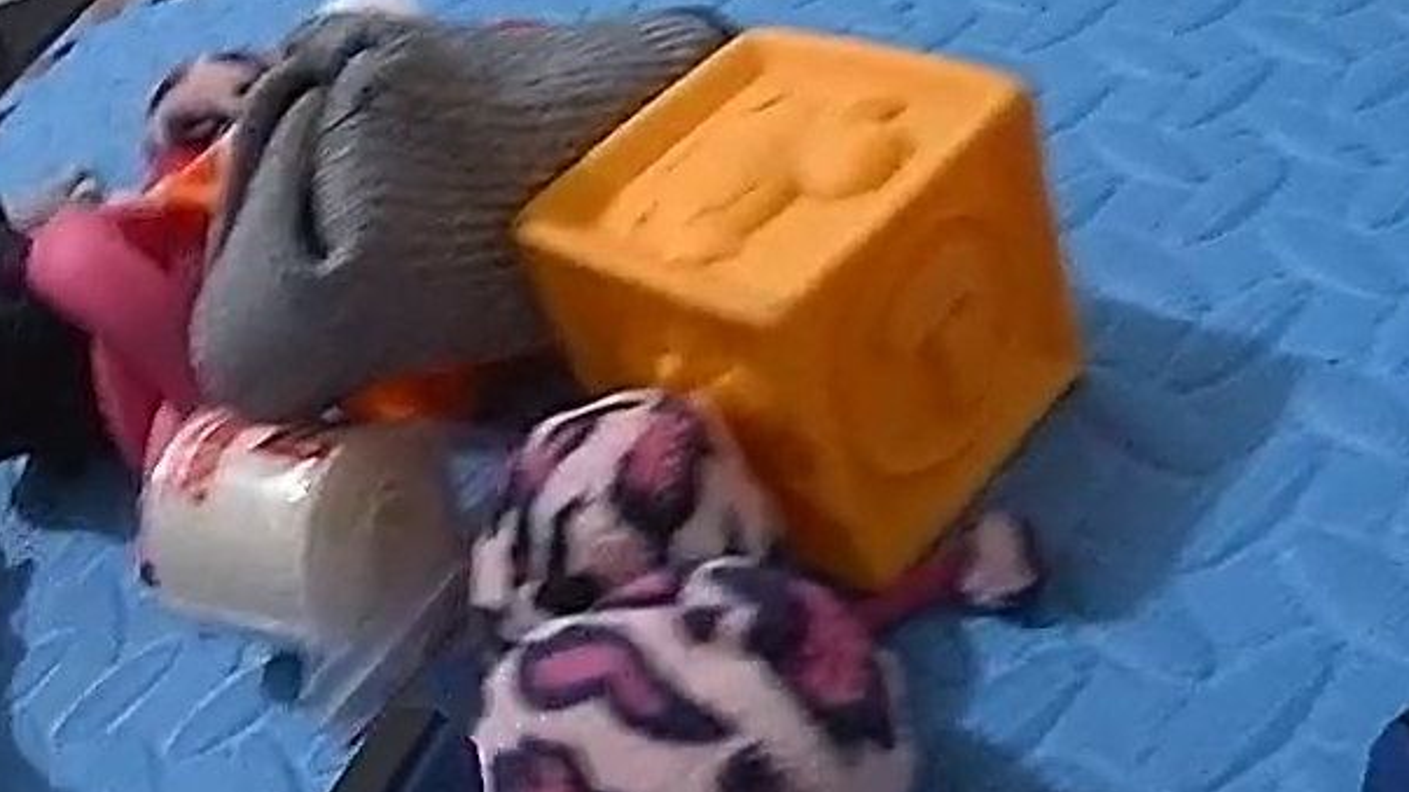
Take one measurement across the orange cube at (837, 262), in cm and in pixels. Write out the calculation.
Physical span ≈ 7.3 cm
Opposite edges: (645, 108), (1037, 422)
Span in the image = √((1037 - 645)² + (422 - 108)²) = 502 px
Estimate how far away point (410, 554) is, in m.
0.200
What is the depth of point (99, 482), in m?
0.270
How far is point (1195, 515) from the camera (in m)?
0.198
